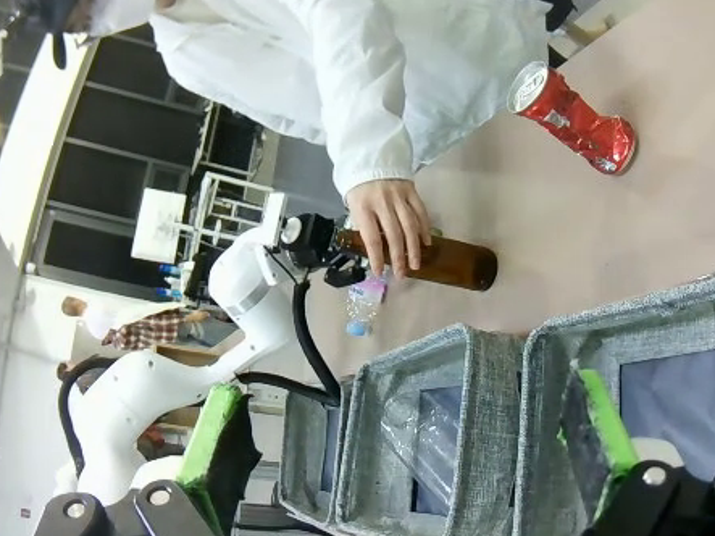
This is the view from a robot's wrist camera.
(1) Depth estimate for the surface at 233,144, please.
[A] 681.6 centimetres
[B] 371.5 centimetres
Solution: [A]
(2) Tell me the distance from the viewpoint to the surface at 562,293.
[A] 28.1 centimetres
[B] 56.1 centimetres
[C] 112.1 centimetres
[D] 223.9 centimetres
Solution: [B]
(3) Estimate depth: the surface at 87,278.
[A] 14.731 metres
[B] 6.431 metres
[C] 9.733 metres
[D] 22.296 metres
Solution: [B]
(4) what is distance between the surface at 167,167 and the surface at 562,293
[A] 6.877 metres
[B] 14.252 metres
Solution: [A]
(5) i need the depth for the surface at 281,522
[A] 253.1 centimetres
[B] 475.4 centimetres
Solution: [A]
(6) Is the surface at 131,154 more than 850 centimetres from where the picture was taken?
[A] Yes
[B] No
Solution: [B]
